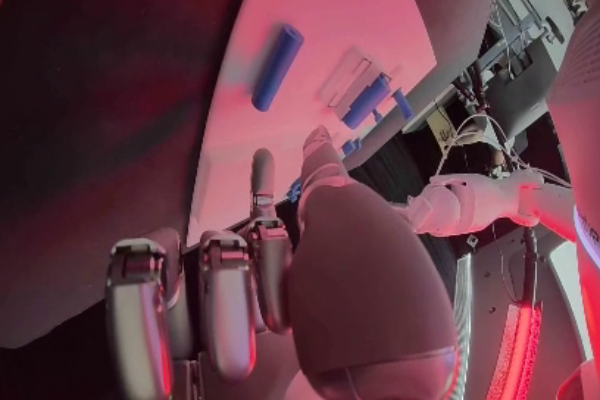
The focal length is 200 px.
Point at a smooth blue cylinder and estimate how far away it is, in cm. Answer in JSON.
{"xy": [288, 43], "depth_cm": 9.4}
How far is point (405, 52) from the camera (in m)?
0.193
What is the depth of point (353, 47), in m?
0.146
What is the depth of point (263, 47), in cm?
10.4
